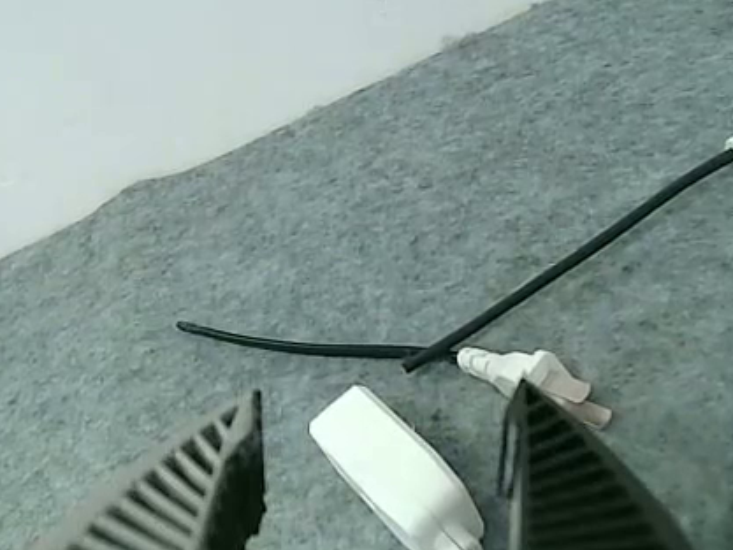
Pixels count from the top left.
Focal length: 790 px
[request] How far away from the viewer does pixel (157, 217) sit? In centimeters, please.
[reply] Its depth is about 41 cm.
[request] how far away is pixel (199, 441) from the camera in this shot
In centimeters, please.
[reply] 11 cm from the camera.
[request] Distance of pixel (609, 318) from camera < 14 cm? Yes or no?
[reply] no
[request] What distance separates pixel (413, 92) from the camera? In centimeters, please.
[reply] Pixel (413, 92) sits about 40 cm away.
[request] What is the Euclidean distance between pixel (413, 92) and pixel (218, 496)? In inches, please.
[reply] I get 13 in.
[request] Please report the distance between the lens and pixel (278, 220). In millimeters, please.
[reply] Its depth is about 363 mm.
